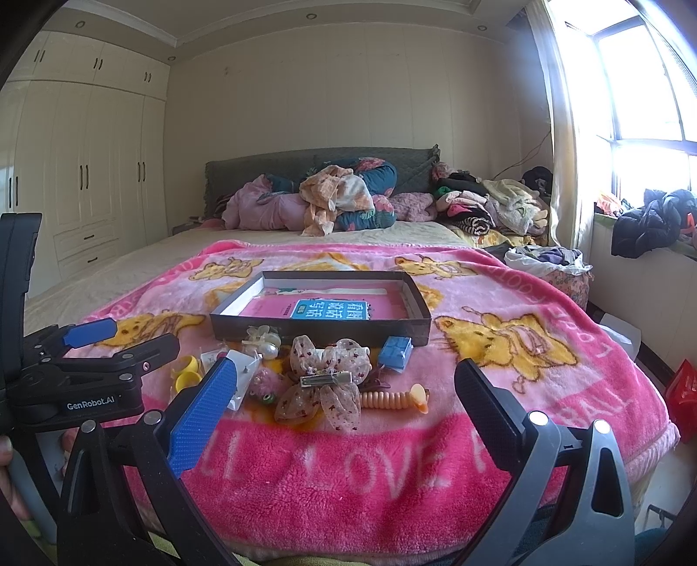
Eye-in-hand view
Work out how far the point at (208, 397) is from the camera's viewpoint.
roughly 8.5 centimetres
Estimate how far from the lens the point at (423, 103) is.
roughly 202.6 centimetres
Judging from the image, how far is the point at (189, 186) from the bow clip at (325, 381)?
roughly 302.4 centimetres
If you measured from the camera, would the blue case at (395, 353) or the bow clip at (325, 381) be closer?
the bow clip
which one is more distant the pink book at (323, 307) or the point at (179, 116)
the point at (179, 116)
Estimate the distance from the camera to the point at (387, 488).
roughly 16.3 centimetres
